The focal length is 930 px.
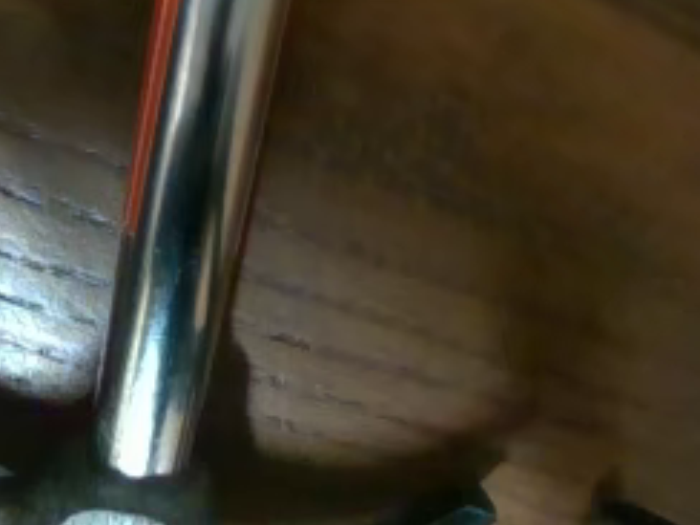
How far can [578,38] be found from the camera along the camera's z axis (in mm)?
82

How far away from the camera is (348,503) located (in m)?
0.099

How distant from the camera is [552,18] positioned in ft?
0.264

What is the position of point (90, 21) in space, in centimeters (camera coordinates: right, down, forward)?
(-2.1, -2.0, 7.4)

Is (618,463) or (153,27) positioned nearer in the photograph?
(153,27)

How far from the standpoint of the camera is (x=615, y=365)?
3.76 inches

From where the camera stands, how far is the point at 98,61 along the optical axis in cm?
7.6

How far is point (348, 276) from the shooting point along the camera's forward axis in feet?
0.288

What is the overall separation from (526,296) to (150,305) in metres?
0.035

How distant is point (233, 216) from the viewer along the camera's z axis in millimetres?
79

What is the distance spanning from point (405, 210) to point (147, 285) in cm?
2.4

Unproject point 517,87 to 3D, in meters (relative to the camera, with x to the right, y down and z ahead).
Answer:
(0.013, -0.015, 0.083)

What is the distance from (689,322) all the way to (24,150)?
0.205 feet

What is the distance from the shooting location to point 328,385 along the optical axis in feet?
0.303

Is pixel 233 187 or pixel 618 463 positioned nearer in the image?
pixel 233 187

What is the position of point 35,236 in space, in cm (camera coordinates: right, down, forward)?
(-2.9, -0.2, 8.2)

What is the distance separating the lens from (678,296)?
0.093 m

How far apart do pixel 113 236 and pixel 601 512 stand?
55 millimetres

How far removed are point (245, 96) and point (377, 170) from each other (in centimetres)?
1.5
